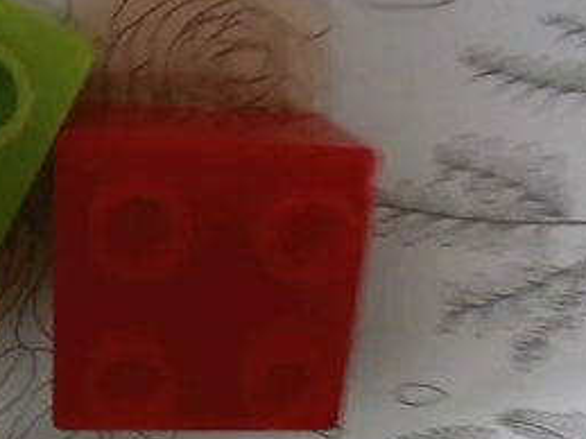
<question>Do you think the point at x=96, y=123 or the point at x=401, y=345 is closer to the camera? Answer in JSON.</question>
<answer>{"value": "point at x=96, y=123"}</answer>
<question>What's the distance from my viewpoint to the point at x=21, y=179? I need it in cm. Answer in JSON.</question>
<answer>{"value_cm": 8.1}</answer>
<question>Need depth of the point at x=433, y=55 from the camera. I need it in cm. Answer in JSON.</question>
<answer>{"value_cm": 10.7}</answer>
